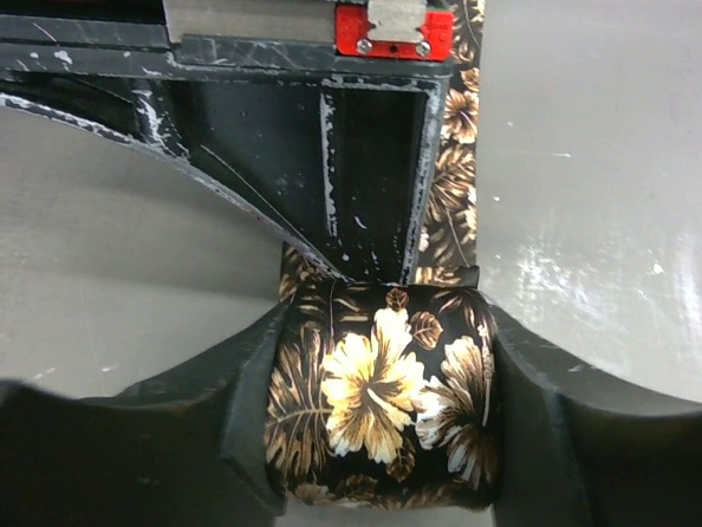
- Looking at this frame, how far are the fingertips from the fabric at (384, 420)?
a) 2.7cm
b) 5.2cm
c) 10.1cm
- b)
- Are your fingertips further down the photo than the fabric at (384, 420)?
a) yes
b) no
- b)
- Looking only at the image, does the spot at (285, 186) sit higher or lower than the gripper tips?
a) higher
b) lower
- a)
